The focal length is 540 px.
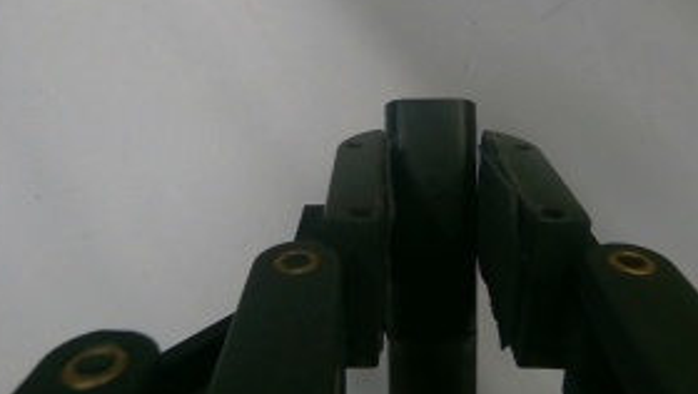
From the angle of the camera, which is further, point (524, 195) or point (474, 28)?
point (474, 28)

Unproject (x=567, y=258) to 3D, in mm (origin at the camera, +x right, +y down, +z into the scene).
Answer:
(29, 8, 71)

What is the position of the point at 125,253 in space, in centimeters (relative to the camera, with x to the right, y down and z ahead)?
(-5.5, 1.4, 14.1)

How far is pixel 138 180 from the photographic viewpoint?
5.77 inches

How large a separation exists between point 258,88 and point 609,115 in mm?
98

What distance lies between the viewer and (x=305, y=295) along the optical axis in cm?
6.4

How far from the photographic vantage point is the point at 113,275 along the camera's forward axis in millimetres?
140

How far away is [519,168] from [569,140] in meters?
0.069

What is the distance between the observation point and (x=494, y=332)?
12.5cm

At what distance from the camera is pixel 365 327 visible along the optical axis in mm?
76

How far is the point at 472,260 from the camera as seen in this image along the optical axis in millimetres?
92

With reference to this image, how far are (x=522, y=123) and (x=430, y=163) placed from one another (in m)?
0.064

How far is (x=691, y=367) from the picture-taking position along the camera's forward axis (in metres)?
0.051

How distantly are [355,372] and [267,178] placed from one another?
0.178ft

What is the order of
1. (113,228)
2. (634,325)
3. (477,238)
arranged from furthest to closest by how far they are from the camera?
(113,228)
(477,238)
(634,325)

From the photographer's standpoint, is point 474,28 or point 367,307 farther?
point 474,28

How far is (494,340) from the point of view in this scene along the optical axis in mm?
128
